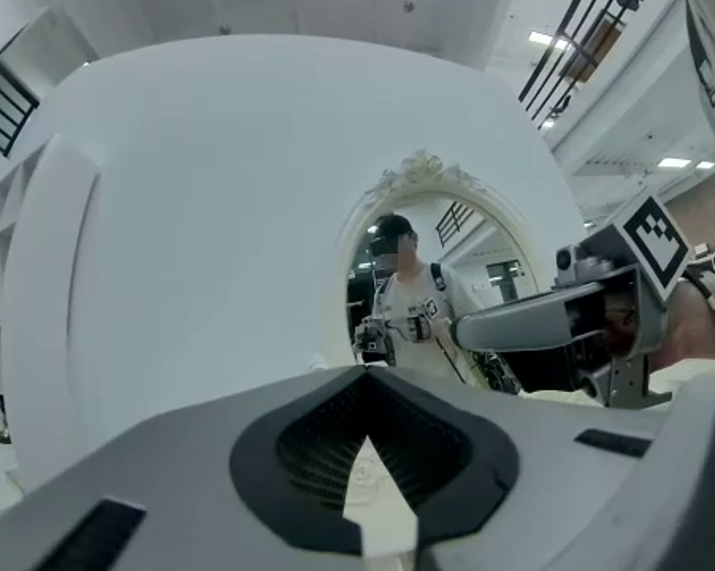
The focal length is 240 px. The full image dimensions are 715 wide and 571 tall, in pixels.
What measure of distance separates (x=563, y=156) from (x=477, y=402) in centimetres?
342.5

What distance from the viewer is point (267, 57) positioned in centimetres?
67.2

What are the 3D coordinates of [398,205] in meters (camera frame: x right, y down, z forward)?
(0.099, -0.191, 0.544)

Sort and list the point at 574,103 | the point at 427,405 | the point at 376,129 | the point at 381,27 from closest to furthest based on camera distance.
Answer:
the point at 427,405
the point at 376,129
the point at 574,103
the point at 381,27

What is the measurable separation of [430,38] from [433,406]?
5.474 metres

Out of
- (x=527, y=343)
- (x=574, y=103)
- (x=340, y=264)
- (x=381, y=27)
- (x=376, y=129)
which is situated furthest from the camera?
(x=381, y=27)

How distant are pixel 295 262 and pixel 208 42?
1353mm

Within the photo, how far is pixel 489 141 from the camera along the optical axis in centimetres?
58.3

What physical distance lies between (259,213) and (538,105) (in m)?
4.054

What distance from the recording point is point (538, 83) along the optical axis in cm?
207.7

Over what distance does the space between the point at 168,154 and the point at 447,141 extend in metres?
0.902

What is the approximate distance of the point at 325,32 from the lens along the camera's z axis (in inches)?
106.30

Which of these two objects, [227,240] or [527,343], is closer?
[527,343]

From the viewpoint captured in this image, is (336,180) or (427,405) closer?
(427,405)

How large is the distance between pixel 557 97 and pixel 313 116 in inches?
147.00

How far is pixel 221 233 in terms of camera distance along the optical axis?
1.805 feet

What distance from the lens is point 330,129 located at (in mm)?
589

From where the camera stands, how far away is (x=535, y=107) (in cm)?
233.0

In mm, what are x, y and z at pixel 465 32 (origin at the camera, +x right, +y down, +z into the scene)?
(1934, -4439, 2580)

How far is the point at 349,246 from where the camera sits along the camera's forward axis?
1.647 feet

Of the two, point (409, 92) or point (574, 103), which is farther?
point (574, 103)

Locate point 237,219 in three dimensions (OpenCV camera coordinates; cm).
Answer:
(-30.6, -15.8, 55.4)

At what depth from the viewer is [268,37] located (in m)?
0.707
